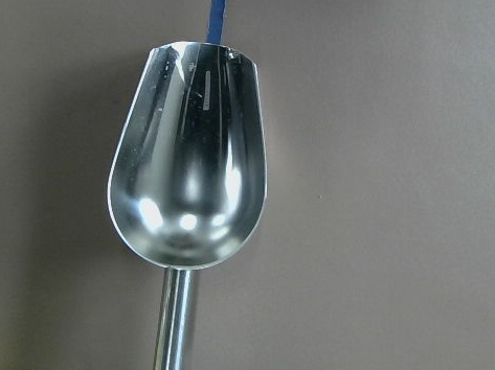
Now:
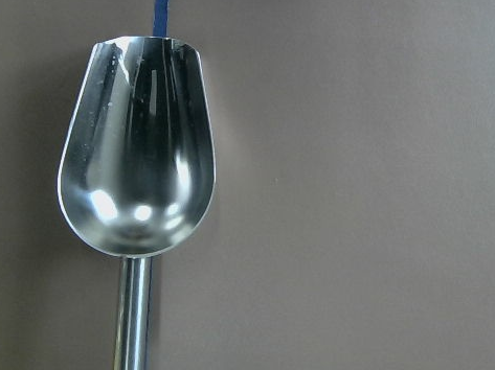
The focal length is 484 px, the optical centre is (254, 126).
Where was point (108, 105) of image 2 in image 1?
[160, 110]
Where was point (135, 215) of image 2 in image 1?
[181, 224]
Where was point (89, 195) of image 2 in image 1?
[136, 203]
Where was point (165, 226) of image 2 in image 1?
[211, 236]
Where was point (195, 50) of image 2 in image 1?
[251, 61]
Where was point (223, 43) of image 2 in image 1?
[277, 54]
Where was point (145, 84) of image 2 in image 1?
[199, 91]
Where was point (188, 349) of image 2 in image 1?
[221, 359]
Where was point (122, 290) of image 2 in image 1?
[165, 299]
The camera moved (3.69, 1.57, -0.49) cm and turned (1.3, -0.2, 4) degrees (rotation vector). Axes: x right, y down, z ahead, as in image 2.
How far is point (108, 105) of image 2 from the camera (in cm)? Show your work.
Match in image 1: (160, 110)
Lens distortion: small
Without the rotation = (160, 110) rotated by (-1.3, 0.2, -4) degrees = (161, 128)
Disparity in x = 161 - 108 = 53 px
Pixels from centre = 161 - 254 = -93 px
Depth = (focal length × move right - pixels from centre × move ahead) / disparity = (484 × 3.69 - (-93) × (-0.49)) / 53 = (1785.96 - 45.57) / 53 = 1740.39 / 53 = 32.8 cm
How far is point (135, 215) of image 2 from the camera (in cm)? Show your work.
Match in image 1: (181, 224)
Lens distortion: small
Without the rotation = (181, 224) rotated by (-1.3, 0.2, -4) degrees = (190, 240)
Disparity in x = 190 - 135 = 55 px
Pixels from centre = 190 - 254 = -64 px
Depth = (focal length × move right - pixels from centre × move ahead) / disparity = (484 × 3.69 - (-64) × (-0.49)) / 55 = (1785.96 - 31.36) / 55 = 1754.6 / 55 = 31.9 cm
